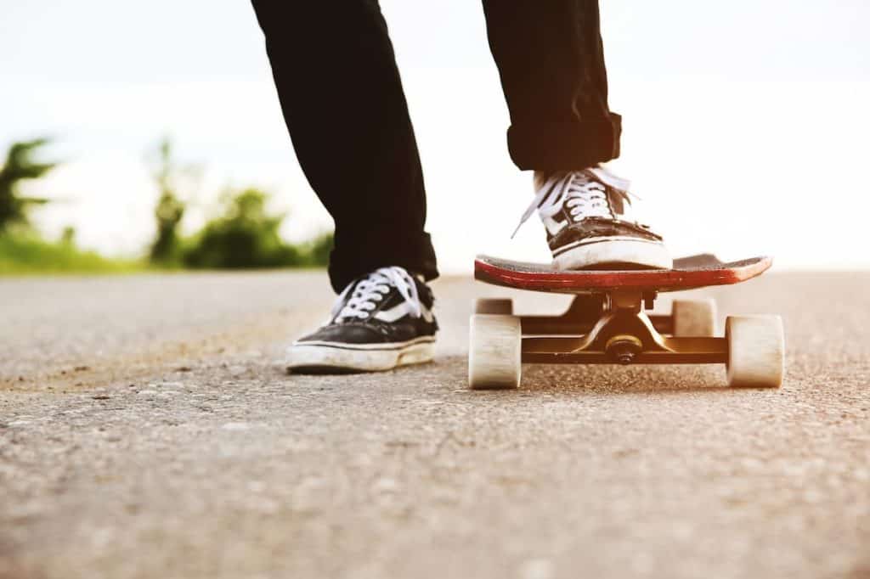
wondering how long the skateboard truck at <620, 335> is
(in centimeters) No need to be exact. 23
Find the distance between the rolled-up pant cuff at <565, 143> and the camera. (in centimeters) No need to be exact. 106
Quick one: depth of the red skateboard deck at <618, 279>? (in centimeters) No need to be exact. 97
